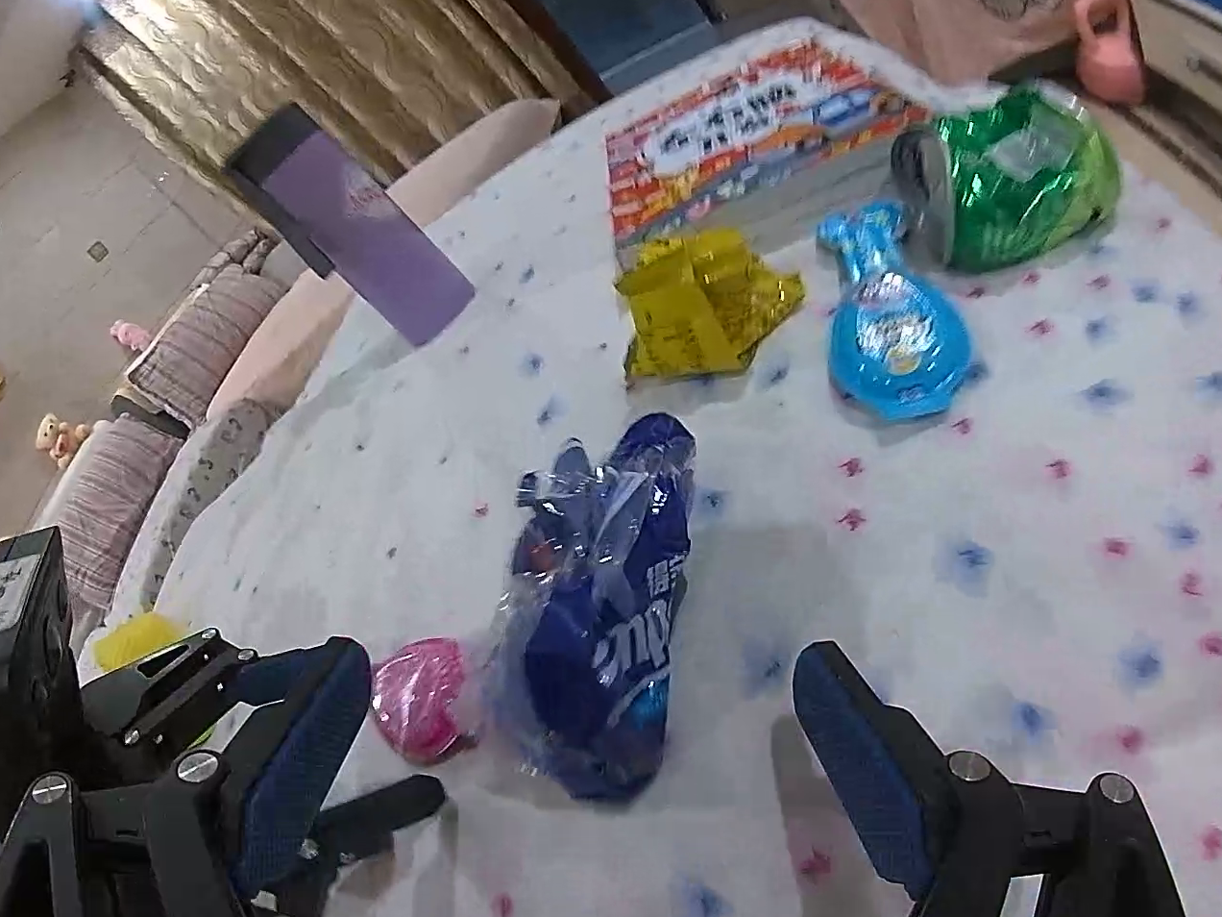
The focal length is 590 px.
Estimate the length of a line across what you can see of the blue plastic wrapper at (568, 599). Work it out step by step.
Physical size: about 4.3 cm
Edges: (505, 591), (678, 614)
Apparent size = sqrt((678 - 505)^2 + (614 - 591)^2) = 175 px
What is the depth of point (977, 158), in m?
0.139
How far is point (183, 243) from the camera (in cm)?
227.9
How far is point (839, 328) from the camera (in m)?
0.170
